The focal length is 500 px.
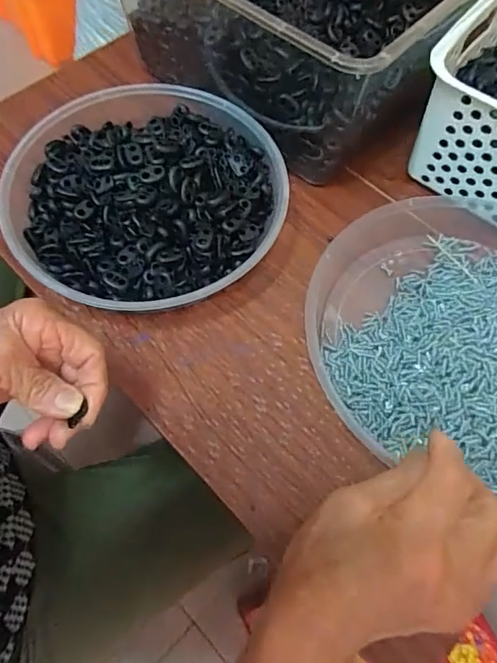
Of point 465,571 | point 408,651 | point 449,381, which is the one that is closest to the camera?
point 465,571

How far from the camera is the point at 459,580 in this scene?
0.221 metres

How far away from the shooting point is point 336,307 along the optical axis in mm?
401

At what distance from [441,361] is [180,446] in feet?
0.631

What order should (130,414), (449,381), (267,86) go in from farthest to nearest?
1. (130,414)
2. (267,86)
3. (449,381)

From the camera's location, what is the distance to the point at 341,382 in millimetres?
367

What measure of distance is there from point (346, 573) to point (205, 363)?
0.625 ft

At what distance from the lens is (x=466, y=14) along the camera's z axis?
39.5cm

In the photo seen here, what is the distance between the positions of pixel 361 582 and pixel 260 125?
35.9cm

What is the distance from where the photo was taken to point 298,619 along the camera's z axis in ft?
0.759

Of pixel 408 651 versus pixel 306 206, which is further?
pixel 306 206

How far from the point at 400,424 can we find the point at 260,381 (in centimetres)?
10.2

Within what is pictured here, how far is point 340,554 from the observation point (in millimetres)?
229

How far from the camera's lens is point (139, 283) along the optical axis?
37.6 centimetres

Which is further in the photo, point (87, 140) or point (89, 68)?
point (89, 68)

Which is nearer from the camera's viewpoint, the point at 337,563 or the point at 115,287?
the point at 337,563

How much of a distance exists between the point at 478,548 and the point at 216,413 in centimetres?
18.6

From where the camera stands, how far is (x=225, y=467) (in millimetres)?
350

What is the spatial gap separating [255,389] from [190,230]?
131 mm

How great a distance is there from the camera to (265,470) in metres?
0.352

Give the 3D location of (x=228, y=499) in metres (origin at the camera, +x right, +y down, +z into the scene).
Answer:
(-0.014, 0.113, 0.342)

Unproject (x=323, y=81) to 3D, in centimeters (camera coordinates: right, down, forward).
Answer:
(6.2, -20.7, 40.8)

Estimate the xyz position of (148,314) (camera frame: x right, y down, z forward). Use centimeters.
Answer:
(-8.0, -1.4, 39.3)
